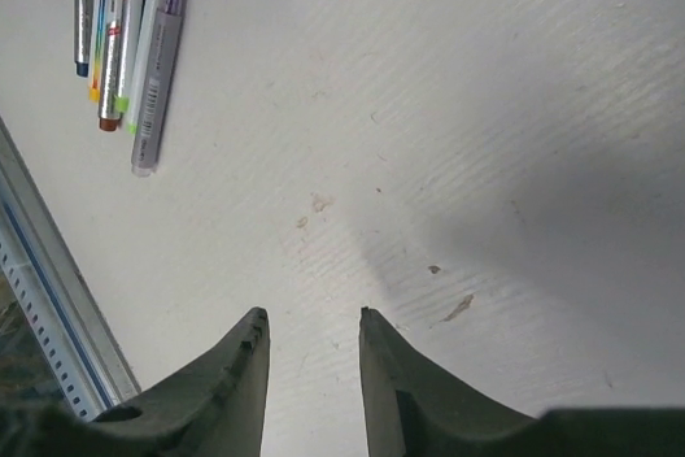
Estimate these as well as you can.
Ignoring sideways offset, the pen located at (169,21) is ahead of the fingertips along the gripper's pointing direction by 137 mm.
The left/right gap between the gripper fingers and the pen located at (169,21) measures 64 mm to the left.
